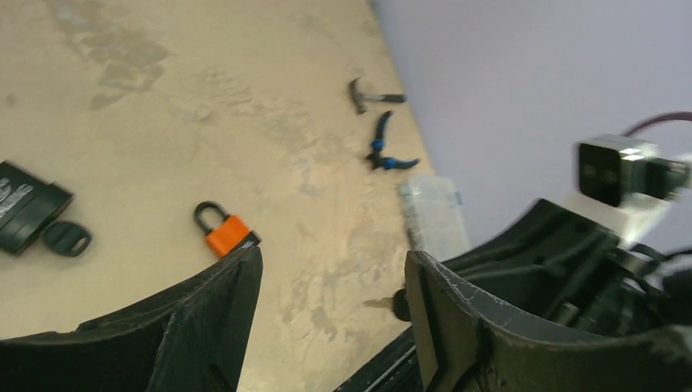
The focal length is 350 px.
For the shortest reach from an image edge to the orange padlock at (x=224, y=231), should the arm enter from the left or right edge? left
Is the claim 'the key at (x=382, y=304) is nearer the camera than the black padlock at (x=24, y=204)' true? no
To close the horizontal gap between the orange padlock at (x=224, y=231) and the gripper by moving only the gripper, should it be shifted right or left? left
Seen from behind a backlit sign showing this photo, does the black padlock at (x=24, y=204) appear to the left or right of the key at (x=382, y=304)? right
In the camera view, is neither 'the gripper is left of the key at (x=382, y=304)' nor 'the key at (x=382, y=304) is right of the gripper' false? yes
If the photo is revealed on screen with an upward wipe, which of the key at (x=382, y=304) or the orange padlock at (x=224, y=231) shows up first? the key
